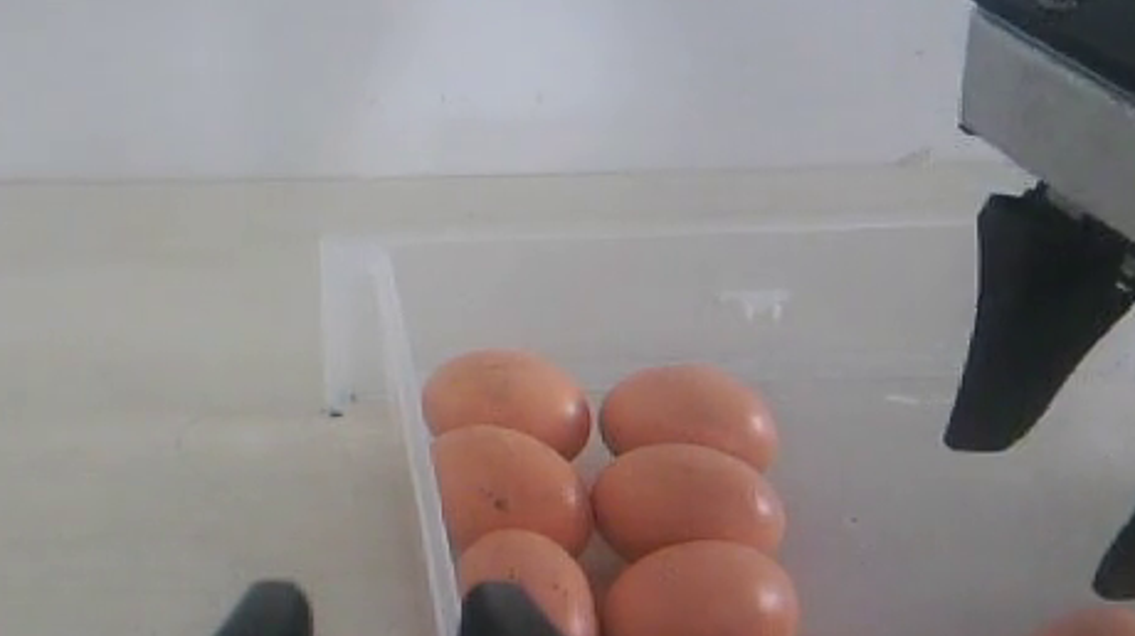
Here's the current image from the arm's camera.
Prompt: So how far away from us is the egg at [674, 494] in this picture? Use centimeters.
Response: 33.9 centimeters

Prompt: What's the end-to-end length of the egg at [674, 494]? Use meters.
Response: 0.052 meters

